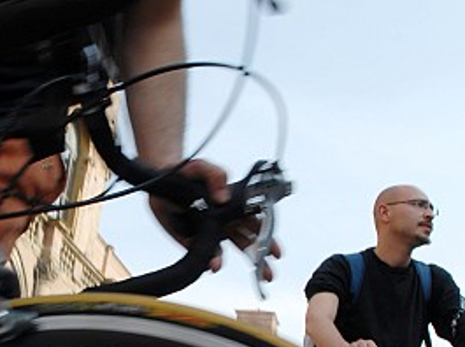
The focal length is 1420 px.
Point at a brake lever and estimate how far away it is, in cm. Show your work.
Pixel: (260, 211)
Endpoints: (262, 298), (264, 162)
Apparent size = √((264 - 262)² + (298 - 162)²) = 136 px
Physical size ≈ 11.8 cm
Depth = focal length × physical size / apparent size = 1420 × 11.8 / 136 = 123.2 cm
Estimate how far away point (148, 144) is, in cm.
138.7
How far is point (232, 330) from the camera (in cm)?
101.3
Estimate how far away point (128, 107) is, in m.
1.398
